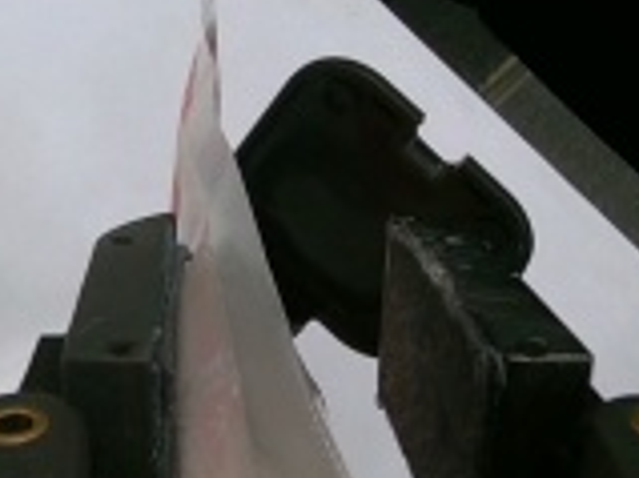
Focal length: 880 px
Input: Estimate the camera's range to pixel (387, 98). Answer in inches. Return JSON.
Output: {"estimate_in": 8.1}
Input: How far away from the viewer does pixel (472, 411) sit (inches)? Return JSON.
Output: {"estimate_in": 3.2}
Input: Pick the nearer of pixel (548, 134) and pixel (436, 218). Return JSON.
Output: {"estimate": "pixel (436, 218)"}
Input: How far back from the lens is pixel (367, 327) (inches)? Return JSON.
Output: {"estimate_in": 9.7}
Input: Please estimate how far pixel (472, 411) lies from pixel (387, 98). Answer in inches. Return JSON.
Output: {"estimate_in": 5.3}
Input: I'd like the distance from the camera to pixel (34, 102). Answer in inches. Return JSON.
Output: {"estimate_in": 13.8}
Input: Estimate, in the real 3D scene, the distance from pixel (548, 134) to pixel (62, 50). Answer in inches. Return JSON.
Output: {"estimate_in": 48.0}
